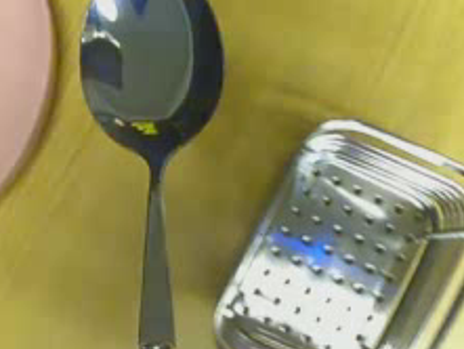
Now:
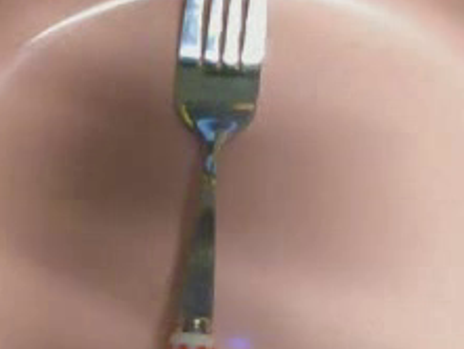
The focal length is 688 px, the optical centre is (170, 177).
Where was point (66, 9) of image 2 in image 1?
out of view
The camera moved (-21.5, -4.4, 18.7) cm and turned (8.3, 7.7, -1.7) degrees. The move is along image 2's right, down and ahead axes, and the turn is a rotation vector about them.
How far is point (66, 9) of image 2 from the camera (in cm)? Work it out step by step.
Match in image 1: out of view, so can't triangulate
Estimated depth ≈ 16.4 cm
